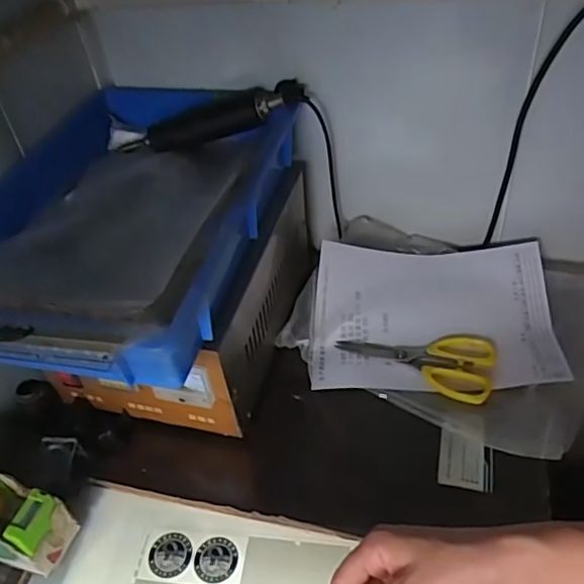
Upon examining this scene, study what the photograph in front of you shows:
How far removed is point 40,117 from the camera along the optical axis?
25.51 inches

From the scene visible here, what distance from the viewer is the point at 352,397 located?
2.165 feet

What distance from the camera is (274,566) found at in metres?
0.536

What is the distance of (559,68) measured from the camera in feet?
2.140

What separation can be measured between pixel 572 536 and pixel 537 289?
17.50 inches

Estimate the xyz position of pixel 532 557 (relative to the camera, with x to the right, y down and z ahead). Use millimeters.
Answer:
(143, 158, 339)

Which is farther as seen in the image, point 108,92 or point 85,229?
point 108,92

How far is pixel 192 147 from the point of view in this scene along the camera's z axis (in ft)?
2.340

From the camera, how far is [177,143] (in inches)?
28.03

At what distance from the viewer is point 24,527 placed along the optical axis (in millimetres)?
505

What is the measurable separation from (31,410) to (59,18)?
0.428 metres

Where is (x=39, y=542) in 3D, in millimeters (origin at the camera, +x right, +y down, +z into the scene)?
(-232, 230, 526)

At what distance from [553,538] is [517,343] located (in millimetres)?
388

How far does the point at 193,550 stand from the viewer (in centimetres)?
54.9

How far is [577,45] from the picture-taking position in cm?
62.5

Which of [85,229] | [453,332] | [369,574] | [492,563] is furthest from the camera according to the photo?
[453,332]

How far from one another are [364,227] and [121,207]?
33.6cm

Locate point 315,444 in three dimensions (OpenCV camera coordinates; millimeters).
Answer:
(28, 177, 665)

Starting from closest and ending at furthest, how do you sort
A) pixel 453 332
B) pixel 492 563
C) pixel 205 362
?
pixel 492 563, pixel 205 362, pixel 453 332

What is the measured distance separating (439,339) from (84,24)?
56.6cm

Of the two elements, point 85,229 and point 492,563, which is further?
point 85,229

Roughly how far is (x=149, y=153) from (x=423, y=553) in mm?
551

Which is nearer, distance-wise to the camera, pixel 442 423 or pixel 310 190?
pixel 442 423
